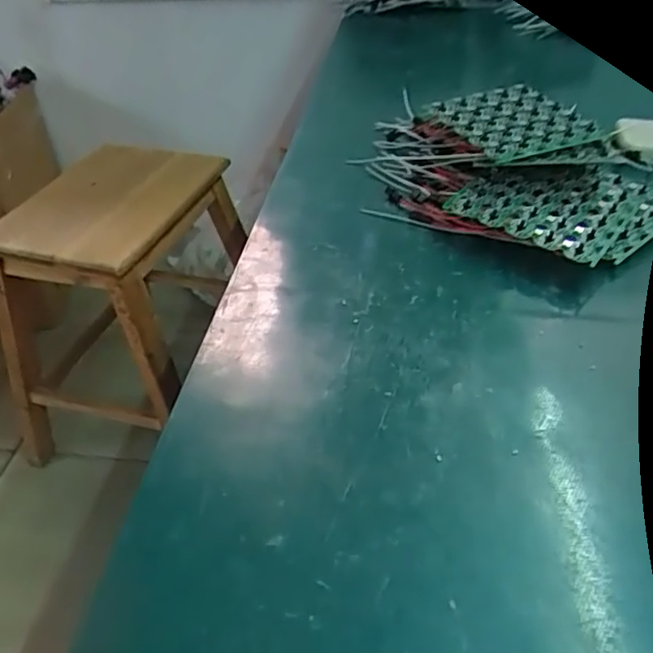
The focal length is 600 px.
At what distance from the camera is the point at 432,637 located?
0.808 feet

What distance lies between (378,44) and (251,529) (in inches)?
26.54

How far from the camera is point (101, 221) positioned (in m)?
1.023

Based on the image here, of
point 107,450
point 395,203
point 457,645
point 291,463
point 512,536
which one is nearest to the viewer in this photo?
point 457,645

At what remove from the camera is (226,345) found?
378 millimetres

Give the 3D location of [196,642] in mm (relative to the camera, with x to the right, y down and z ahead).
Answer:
(-53, 127, 243)

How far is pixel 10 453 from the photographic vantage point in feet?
3.970

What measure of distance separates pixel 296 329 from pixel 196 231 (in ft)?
4.140

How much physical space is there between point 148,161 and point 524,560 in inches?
39.00

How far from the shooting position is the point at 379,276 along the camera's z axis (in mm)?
429

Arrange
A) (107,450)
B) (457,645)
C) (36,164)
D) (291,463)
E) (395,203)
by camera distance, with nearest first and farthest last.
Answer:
1. (457,645)
2. (291,463)
3. (395,203)
4. (107,450)
5. (36,164)

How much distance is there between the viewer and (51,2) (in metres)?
1.369

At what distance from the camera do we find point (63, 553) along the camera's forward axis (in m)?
1.056

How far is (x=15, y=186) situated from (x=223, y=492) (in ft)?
4.126

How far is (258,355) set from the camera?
37.2 centimetres

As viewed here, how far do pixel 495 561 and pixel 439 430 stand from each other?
75 millimetres

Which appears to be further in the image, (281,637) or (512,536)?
(512,536)

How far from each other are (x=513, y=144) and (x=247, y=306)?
0.244 m

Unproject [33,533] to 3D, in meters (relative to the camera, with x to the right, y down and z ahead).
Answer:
(-0.531, 0.375, 1.091)

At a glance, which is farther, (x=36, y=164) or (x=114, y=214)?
(x=36, y=164)

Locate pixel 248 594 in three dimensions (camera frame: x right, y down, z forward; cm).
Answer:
(-3.3, 11.6, 25.9)

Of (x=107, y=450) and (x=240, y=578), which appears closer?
(x=240, y=578)

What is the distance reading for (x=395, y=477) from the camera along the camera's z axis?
0.998 feet
